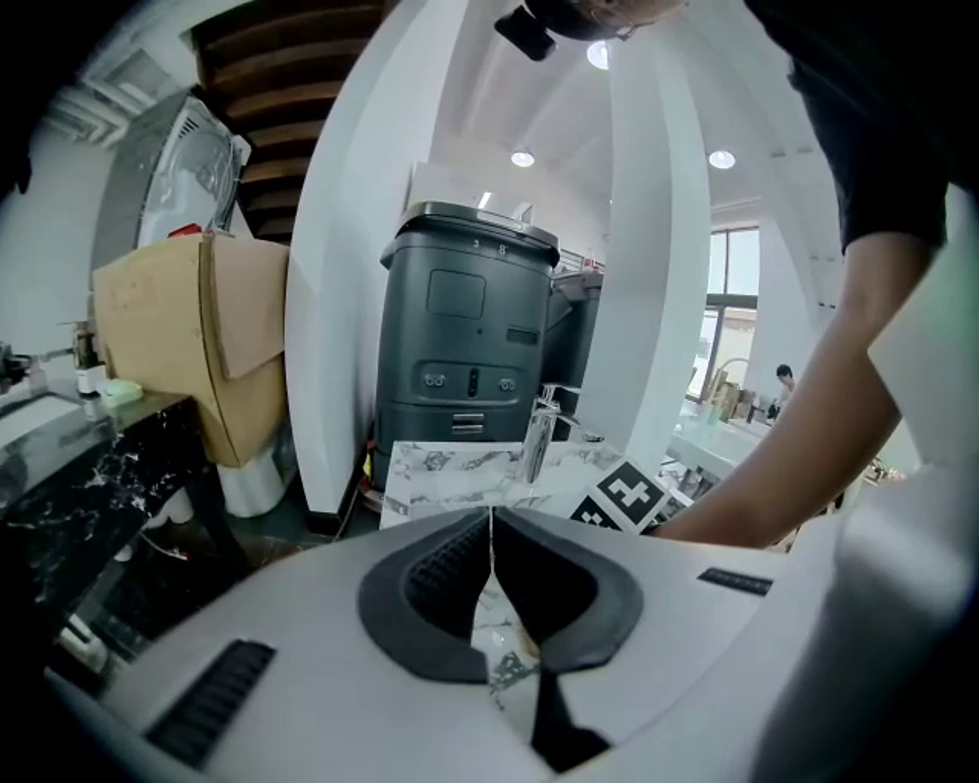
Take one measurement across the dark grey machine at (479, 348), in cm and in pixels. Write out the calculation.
Physical span ≈ 51.8 cm
Endpoints: (379, 345), (543, 351)
Apparent span = √((543 - 379)² + (351 - 345)²) = 164 px
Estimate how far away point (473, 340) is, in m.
0.66
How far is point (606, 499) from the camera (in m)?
0.18
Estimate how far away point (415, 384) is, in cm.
65.0
